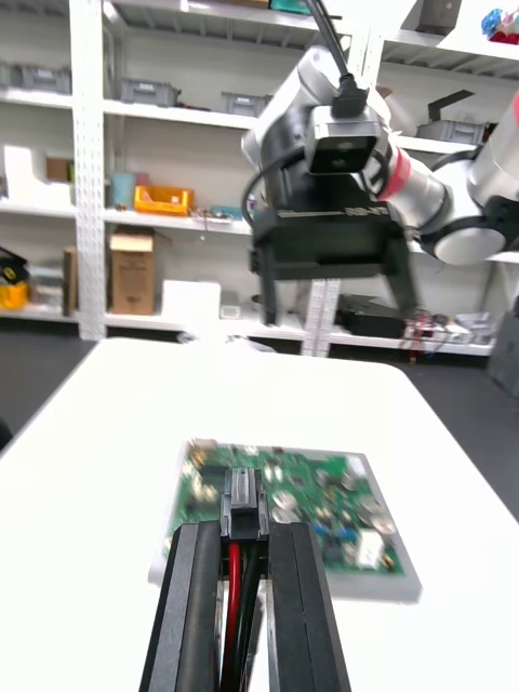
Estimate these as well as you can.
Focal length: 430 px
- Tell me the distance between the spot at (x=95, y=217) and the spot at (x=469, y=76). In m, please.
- 2.40 meters
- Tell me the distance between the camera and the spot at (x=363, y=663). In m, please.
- 0.39 meters
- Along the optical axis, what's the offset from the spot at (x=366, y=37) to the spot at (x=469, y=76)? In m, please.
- 0.37 meters
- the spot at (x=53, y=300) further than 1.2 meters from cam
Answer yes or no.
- yes
